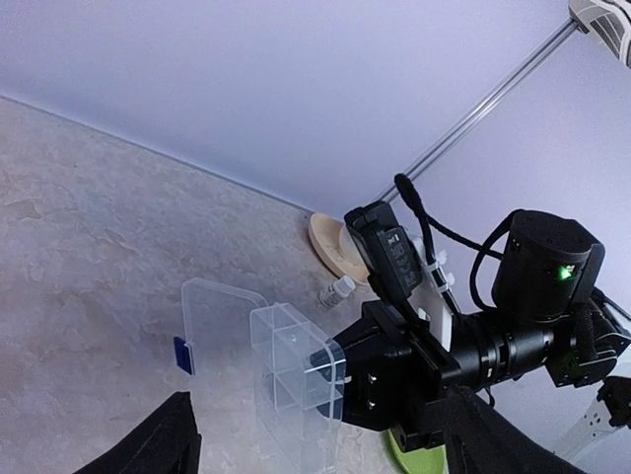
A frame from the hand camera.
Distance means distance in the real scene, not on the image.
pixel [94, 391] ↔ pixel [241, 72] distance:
49.4 centimetres
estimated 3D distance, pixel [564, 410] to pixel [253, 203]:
83.2 centimetres
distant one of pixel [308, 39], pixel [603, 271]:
pixel [603, 271]
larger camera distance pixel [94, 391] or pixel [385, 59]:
pixel [385, 59]
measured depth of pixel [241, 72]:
51.7 centimetres
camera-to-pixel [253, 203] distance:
65.6 centimetres
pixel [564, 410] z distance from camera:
59.0 centimetres
